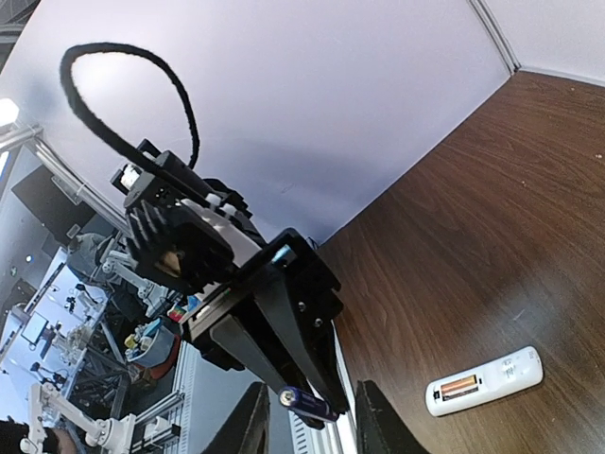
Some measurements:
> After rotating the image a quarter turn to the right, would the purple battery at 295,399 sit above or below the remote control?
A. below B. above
B
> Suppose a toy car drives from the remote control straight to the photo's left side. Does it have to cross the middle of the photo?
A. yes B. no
A
